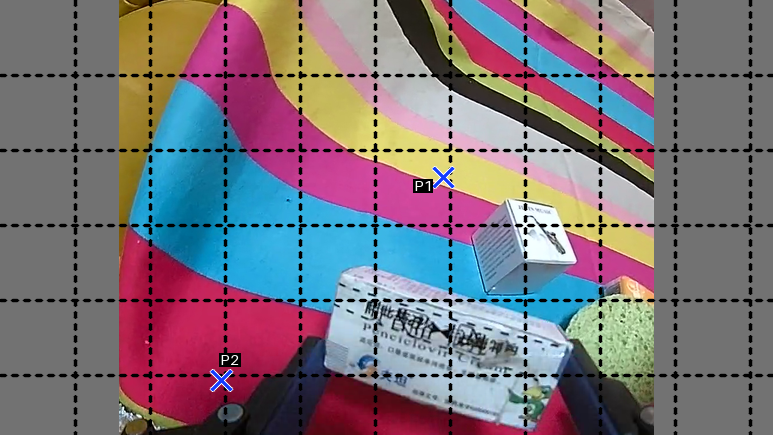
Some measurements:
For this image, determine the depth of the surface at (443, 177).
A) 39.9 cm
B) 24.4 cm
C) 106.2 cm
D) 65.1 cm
B
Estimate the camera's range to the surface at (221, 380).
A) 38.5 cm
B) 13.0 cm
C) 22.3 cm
B
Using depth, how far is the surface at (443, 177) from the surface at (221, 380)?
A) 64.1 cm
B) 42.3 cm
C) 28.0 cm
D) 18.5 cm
D
